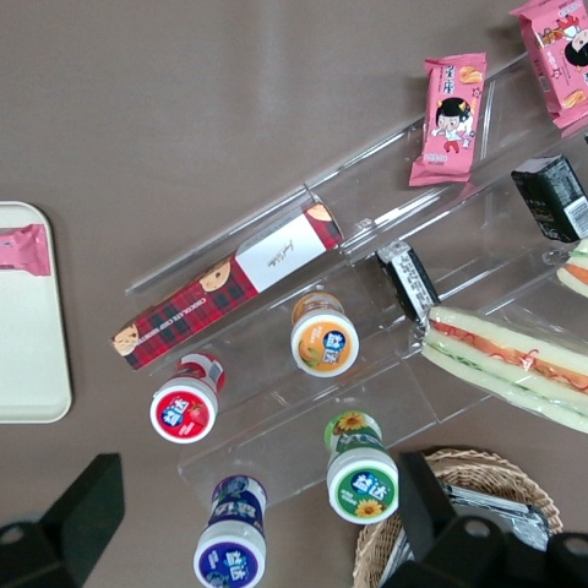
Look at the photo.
Checking the sandwich @ (556, 376) against the pink snack bar @ (456, 79), the one nearer my gripper is the sandwich.
